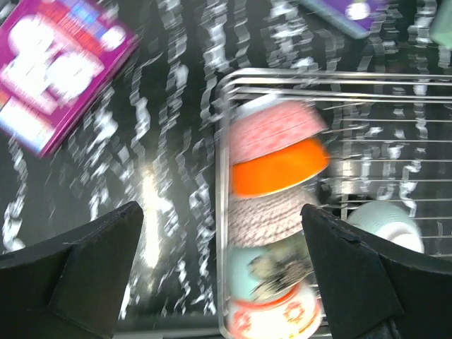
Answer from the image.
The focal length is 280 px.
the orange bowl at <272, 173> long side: 11 cm
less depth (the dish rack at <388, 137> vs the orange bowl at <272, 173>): the orange bowl
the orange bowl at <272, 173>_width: 4 cm
